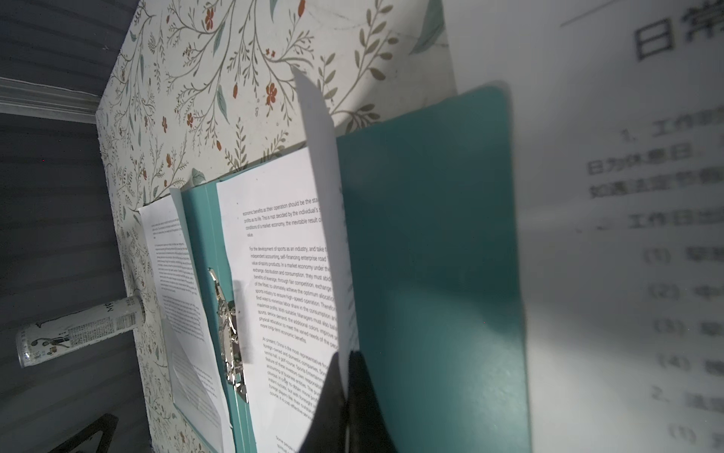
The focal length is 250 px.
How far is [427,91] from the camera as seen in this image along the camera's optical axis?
109 millimetres

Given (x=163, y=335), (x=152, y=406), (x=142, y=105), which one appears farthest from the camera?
(x=152, y=406)

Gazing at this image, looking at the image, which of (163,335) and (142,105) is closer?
(142,105)

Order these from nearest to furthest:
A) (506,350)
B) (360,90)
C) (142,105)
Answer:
(506,350)
(360,90)
(142,105)

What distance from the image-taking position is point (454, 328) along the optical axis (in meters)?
0.109

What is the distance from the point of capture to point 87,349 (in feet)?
1.769

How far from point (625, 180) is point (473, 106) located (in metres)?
0.050

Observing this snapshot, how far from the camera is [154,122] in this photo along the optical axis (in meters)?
0.325

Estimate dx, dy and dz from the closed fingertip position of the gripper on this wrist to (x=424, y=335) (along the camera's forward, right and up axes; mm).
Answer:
(24, 36, 0)

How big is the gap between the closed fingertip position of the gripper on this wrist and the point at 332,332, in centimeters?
6.3

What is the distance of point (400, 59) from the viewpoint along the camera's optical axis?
4.51 inches

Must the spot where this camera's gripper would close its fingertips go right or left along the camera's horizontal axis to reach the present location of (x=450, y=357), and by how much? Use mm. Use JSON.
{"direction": "right", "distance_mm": 46}

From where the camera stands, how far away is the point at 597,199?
79 millimetres

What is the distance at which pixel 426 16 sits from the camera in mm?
106

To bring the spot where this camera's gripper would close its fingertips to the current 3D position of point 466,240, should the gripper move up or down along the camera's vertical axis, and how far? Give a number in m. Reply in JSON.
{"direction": "up", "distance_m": 0.043}

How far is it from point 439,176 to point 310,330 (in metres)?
0.122

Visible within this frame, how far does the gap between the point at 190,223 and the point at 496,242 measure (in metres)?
0.297

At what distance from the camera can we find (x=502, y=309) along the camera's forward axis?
0.098 meters

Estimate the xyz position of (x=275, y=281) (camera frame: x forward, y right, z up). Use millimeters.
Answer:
(191, -55, -43)

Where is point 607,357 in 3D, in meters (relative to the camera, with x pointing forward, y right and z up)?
(0.082, 0.084, -0.041)

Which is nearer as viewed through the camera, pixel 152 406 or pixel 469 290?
pixel 469 290

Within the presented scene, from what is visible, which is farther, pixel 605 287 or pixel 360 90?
pixel 360 90

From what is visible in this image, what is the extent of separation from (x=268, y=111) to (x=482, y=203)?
15.0 centimetres

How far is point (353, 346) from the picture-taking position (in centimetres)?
9.7

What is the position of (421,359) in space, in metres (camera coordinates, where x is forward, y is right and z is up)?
(0.121, 0.035, -0.062)

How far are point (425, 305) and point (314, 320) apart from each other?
0.078 meters

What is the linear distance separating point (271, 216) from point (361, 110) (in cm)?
9.5
